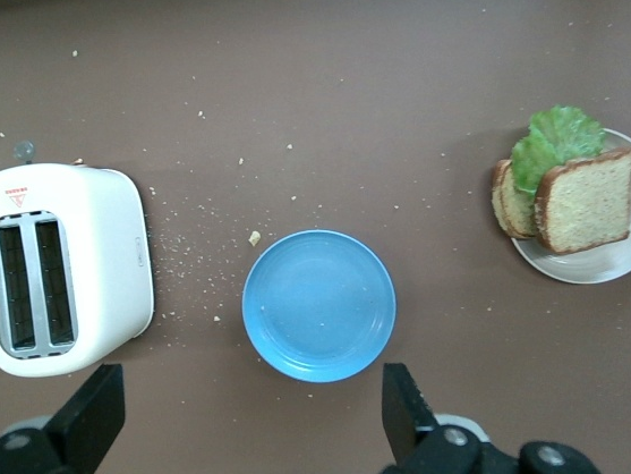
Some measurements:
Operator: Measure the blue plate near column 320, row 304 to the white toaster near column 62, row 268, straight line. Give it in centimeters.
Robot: 31.4 cm
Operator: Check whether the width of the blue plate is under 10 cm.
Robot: nope
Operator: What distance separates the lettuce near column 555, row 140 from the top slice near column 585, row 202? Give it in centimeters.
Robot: 8.0 cm
